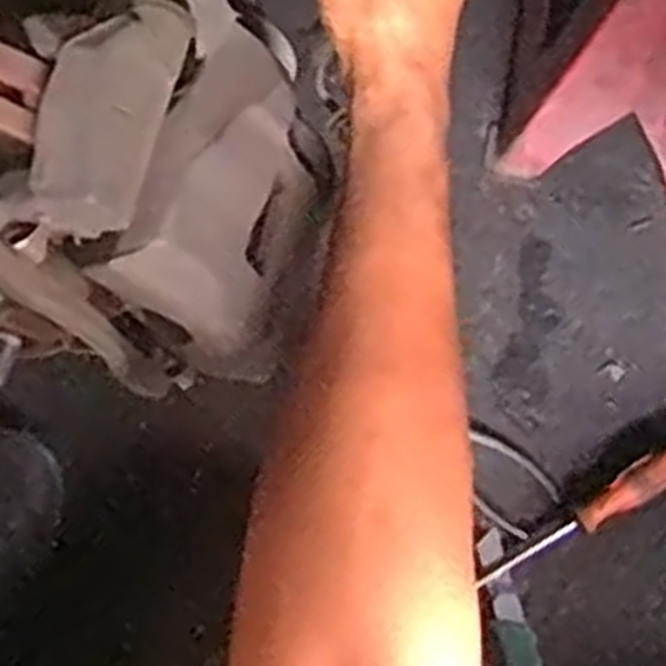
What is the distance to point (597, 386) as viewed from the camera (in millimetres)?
861

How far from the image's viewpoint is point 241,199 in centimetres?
43.1

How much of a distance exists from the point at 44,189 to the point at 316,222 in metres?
0.144

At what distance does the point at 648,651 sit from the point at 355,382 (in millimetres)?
408

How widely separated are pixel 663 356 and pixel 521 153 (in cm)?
20.3

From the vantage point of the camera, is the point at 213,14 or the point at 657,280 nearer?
the point at 213,14

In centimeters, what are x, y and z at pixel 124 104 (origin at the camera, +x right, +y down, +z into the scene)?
(-7.4, -8.1, 39.1)

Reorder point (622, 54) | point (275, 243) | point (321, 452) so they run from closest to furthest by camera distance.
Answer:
point (321, 452), point (275, 243), point (622, 54)

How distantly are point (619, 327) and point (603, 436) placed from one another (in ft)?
0.308

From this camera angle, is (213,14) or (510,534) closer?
(213,14)

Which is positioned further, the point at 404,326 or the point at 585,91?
the point at 585,91

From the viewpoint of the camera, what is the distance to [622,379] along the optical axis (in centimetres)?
86.3

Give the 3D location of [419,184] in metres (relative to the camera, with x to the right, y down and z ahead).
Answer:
(0.034, -0.059, 0.429)

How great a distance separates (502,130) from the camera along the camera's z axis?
913 millimetres

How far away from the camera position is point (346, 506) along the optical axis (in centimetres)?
38.2

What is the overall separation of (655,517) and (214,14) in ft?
1.701

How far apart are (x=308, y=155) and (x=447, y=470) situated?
17.5 centimetres

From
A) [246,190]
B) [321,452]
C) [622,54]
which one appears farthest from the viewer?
[622,54]

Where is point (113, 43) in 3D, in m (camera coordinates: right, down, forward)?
(-0.077, -0.103, 0.390)

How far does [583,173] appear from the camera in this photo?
0.920 m

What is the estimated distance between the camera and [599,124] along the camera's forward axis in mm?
852

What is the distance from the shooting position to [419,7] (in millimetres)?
443

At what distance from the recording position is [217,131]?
16.24 inches
